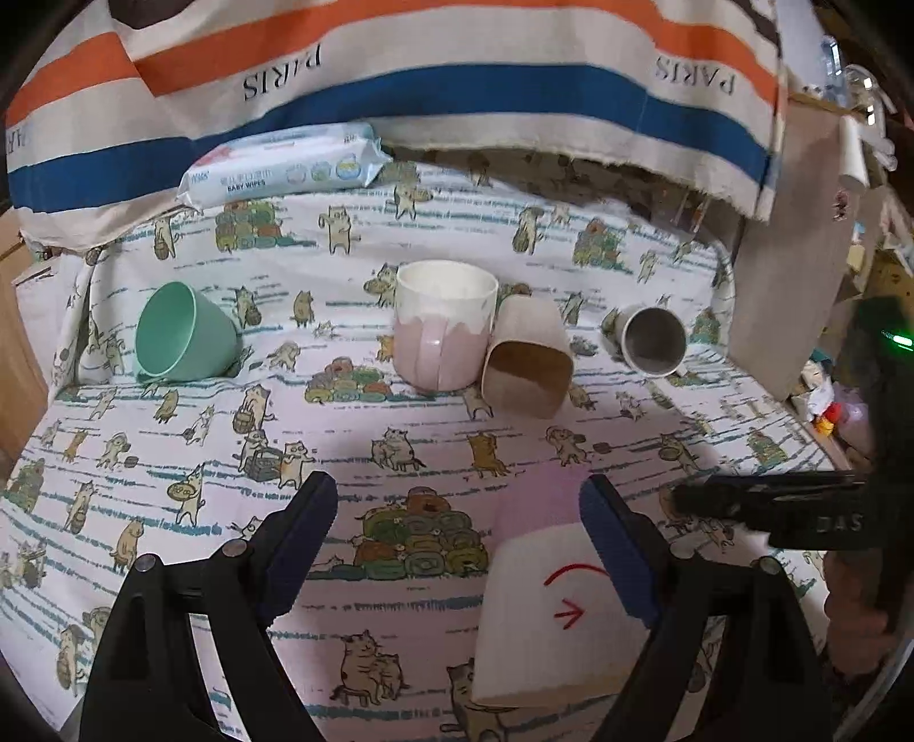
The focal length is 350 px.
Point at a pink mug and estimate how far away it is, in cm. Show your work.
Location: (443, 329)
Edge pixels: (394, 321), (491, 334)
Apparent span = sqrt((491 - 394)^2 + (334 - 321)^2) = 98 px
Real span ≈ 7.7 cm
Depth = focal length * real span / apparent span = 350 * 7.7 / 98 = 27.5 cm
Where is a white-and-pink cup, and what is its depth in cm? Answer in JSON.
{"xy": [549, 605], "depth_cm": 14.5}
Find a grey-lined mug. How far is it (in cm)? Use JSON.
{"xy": [652, 340], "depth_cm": 39.4}
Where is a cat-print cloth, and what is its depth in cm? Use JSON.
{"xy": [172, 457], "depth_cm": 20.0}
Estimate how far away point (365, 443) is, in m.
0.24
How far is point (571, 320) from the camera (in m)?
0.44
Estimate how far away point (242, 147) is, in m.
0.25
